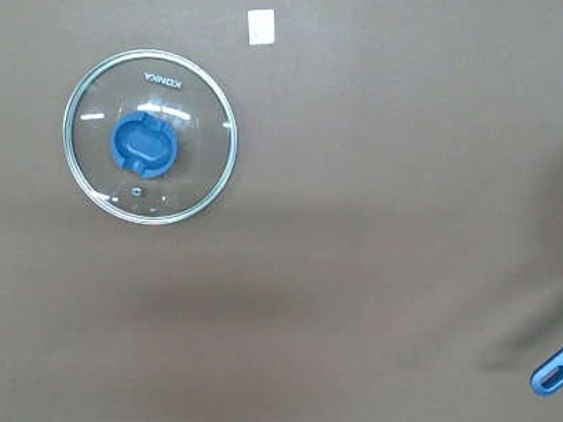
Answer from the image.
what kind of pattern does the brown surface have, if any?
plain, with some soft shadows
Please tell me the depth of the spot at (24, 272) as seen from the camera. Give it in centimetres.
54.3
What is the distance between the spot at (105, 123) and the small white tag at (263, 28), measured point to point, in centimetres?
17.9
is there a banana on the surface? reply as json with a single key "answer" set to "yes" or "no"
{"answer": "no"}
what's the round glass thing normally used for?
it's used to cover a pot or pan while cooking.
